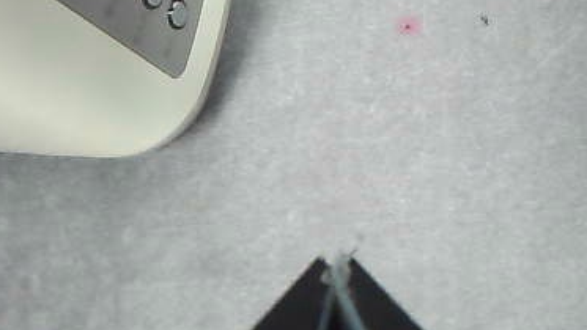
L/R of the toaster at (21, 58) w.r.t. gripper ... Left.
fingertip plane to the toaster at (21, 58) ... 12.0 centimetres.
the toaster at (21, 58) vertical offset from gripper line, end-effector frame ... Up 0.9 centimetres.
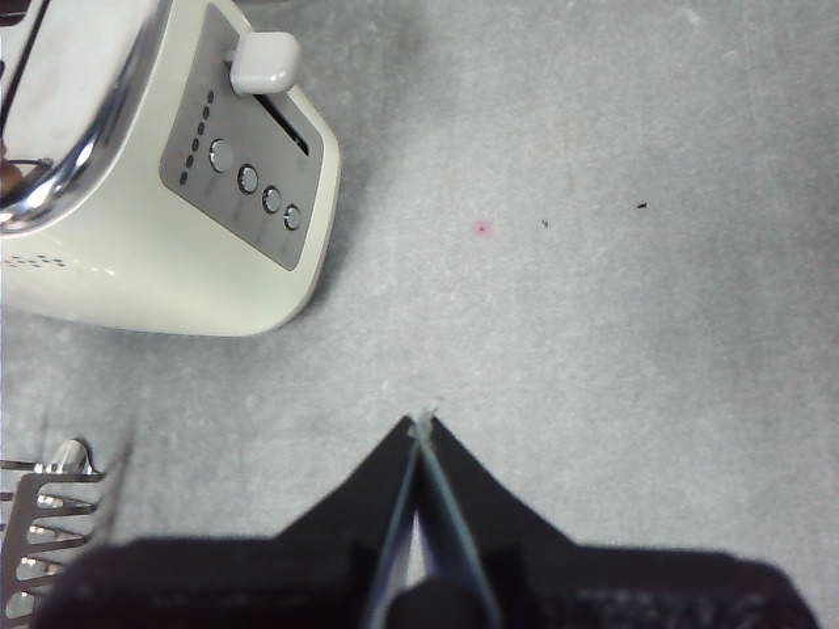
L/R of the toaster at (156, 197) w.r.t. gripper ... Left.
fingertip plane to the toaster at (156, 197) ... 11.1 centimetres.
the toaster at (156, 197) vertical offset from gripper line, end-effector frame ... Up 3.2 centimetres.
